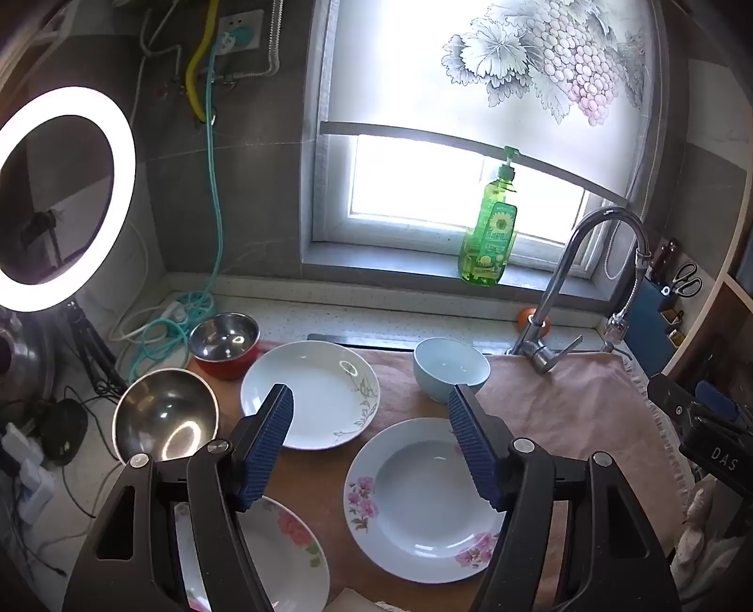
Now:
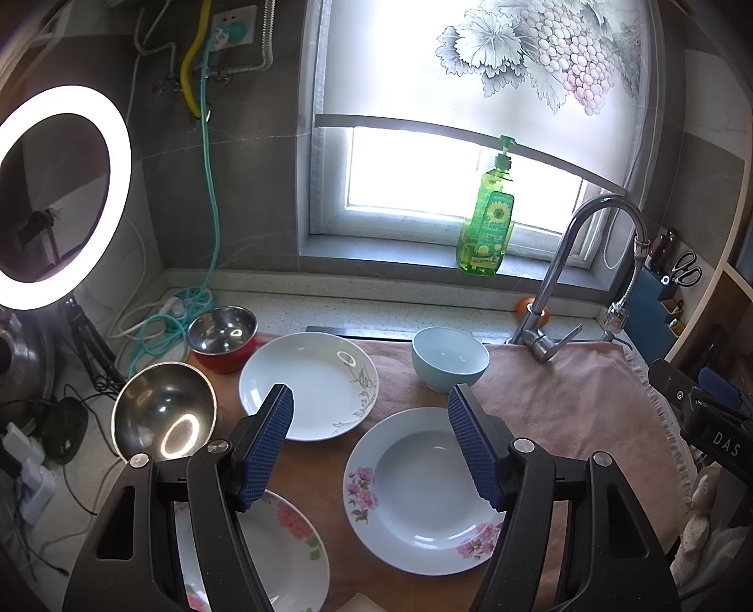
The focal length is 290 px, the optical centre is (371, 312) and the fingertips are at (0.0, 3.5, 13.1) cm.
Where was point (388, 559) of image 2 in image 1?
[388, 567]
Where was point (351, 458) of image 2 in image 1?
[352, 468]
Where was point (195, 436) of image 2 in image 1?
[196, 443]
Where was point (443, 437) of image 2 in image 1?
[444, 447]
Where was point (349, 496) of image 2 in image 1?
[350, 505]
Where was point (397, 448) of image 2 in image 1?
[398, 458]
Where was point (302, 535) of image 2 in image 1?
[303, 542]
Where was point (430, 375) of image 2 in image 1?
[431, 385]
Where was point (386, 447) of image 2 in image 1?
[387, 457]
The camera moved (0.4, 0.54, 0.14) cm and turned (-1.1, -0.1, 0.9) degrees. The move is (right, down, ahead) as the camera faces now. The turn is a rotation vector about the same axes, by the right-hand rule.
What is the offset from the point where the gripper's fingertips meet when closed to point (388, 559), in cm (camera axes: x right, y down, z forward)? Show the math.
Same point in image 1: (388, 567)
Lens distortion: too large to triangulate
Estimated depth ≈ 19.8 cm
Right of the camera ≈ 1.7 cm
Down from the camera ≈ 23.0 cm
Offset = (right, down, depth) - fingertips = (1.7, 23.0, 19.8) - (0.0, 3.5, 13.1) = (1.7, 19.5, 6.7) cm
Between the fingers? no
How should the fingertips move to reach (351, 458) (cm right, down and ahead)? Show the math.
Same point in image 1: (352, 468)
Lens distortion: too large to triangulate
Estimated depth ≈ 28.0 cm
Right of the camera ≈ -2.1 cm
Down from the camera ≈ 15.5 cm
Offset = (right, down, depth) - fingertips = (-2.1, 15.5, 28.0) - (0.0, 3.5, 13.1) = (-2.1, 12.0, 14.9) cm
Between the fingers? no
